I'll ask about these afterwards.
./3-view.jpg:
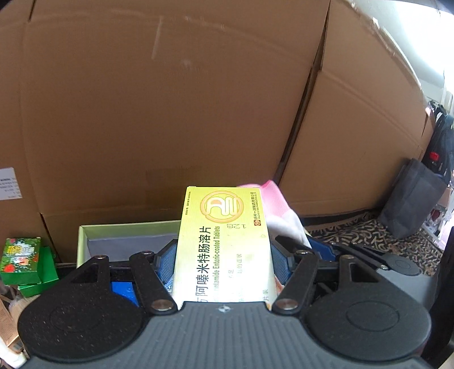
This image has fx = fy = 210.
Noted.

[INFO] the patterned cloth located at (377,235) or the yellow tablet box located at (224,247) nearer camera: the yellow tablet box
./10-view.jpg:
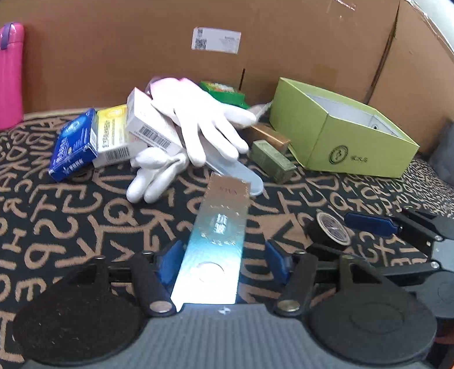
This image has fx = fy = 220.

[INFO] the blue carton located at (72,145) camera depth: 18 centimetres
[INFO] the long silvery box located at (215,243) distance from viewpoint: 14 centimetres
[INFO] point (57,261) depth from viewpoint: 12 centimetres
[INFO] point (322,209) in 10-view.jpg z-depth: 23 centimetres
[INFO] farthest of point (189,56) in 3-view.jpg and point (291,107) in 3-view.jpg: point (291,107) in 3-view.jpg
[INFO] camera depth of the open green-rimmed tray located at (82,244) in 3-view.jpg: 17 centimetres
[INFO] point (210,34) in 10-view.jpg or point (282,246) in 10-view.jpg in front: point (282,246) in 10-view.jpg
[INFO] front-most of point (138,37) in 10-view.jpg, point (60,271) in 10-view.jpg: point (60,271) in 10-view.jpg
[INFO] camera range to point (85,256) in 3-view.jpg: 17 centimetres
